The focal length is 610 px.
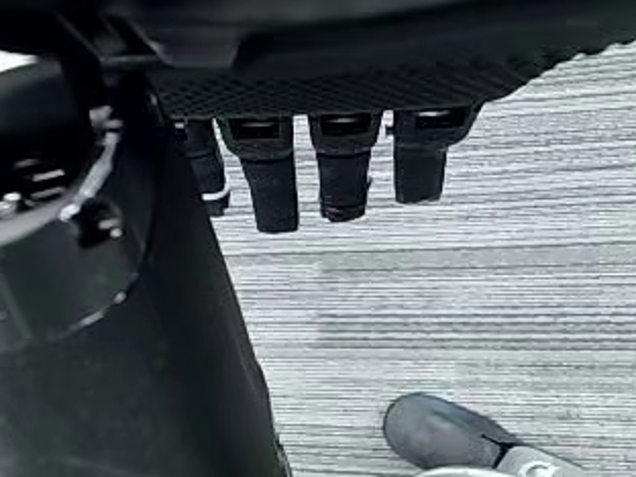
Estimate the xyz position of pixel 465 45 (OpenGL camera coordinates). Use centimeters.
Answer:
(1.5, 2.0, -6.5)

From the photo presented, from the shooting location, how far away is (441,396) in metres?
0.591

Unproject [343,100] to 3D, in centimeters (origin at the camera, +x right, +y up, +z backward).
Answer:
(0.3, 1.9, -8.4)

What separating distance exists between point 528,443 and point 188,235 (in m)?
0.576

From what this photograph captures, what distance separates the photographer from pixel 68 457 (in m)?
0.065

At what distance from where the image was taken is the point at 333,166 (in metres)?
0.153

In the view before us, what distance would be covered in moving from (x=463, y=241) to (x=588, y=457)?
223 millimetres

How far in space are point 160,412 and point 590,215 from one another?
23.86 inches

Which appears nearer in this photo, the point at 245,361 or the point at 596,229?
the point at 245,361

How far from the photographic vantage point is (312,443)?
60.4 centimetres

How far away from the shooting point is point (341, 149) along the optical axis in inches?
5.49

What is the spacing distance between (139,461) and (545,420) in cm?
57.0

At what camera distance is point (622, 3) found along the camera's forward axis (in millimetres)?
59

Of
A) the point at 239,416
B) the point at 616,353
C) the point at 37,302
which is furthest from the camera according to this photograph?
the point at 616,353

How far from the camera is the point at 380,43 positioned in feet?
0.205

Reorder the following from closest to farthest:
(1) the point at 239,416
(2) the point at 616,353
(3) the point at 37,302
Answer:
(3) the point at 37,302 → (1) the point at 239,416 → (2) the point at 616,353

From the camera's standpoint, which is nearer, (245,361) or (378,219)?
(245,361)

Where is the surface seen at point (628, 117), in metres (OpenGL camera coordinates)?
(0.295, 0.115, -0.618)

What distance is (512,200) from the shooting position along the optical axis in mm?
621

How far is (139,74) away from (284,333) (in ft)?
1.914

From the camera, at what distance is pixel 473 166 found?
63.6cm

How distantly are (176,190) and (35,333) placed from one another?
0.020 m
